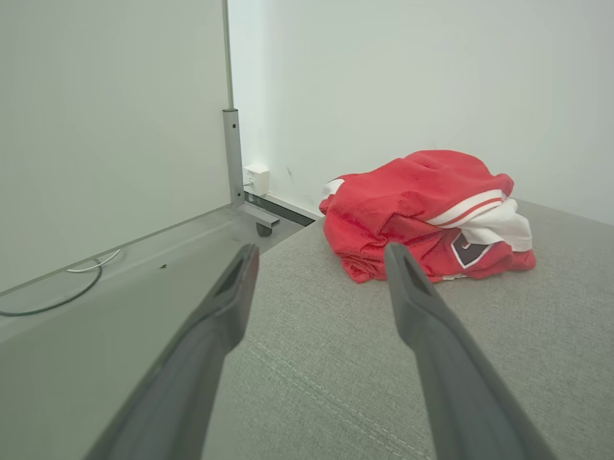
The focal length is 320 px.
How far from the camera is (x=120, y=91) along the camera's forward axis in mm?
719

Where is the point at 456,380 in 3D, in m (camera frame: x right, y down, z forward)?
(0.030, 0.030, 0.060)

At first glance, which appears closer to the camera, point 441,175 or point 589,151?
point 441,175

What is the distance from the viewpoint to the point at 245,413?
0.221 m

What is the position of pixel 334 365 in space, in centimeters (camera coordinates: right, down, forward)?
(2.3, 10.8, 24.4)

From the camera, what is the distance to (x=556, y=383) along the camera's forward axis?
21.1cm

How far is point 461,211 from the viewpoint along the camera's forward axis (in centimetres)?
27.4

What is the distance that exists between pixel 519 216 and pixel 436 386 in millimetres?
280

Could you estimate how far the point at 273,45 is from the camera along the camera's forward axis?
946 millimetres

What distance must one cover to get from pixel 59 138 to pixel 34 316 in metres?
0.385

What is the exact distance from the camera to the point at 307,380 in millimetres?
236

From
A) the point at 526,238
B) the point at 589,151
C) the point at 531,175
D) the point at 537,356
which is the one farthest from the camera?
the point at 531,175

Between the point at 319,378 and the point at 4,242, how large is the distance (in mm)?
732

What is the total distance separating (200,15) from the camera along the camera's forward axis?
804 millimetres

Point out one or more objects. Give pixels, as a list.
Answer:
- cable (58, 304)

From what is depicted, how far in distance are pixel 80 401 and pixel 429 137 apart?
87.2 cm

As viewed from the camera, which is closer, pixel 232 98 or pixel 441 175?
pixel 441 175

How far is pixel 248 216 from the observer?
1.186m
